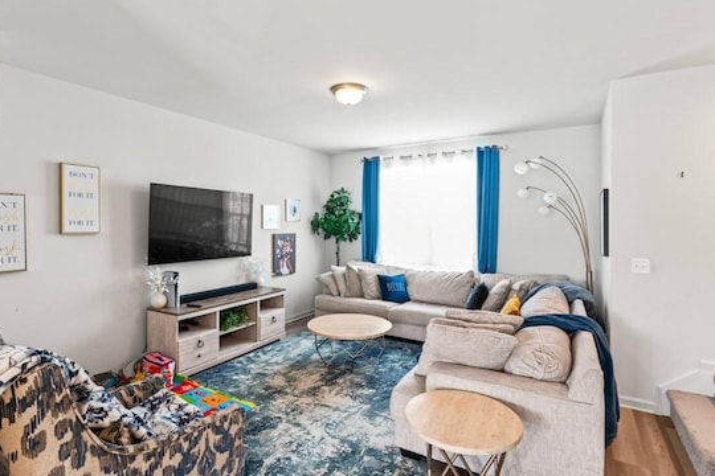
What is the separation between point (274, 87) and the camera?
317 centimetres

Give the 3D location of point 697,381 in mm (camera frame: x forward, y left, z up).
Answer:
(2880, -2518, -1068)

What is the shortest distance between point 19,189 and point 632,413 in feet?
16.5

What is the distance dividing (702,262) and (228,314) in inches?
167

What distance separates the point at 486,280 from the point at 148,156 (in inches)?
162

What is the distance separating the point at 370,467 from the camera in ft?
7.41

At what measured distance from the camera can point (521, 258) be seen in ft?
16.2

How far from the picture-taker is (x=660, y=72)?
2.92 metres

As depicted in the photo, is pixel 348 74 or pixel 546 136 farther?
pixel 546 136

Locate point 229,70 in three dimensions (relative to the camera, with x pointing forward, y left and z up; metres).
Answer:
(2.81, 0.98, 1.28)

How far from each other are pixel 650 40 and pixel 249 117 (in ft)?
11.3

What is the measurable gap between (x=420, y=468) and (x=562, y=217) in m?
3.63

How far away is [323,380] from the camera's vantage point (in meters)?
3.49

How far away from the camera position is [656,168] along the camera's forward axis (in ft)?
9.67

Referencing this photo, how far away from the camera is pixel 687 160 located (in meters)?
2.87

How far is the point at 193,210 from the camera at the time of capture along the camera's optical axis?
13.0 ft

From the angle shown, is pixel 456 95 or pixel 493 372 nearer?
pixel 493 372

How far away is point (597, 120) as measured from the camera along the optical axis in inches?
171

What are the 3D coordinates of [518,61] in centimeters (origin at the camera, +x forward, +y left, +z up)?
(273, -115, 127)

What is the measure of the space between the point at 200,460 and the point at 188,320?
251 centimetres

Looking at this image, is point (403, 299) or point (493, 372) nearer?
point (493, 372)

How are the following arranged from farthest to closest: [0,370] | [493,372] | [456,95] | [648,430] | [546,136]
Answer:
1. [546,136]
2. [456,95]
3. [648,430]
4. [493,372]
5. [0,370]

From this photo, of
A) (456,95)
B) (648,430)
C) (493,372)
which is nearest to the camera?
(493,372)
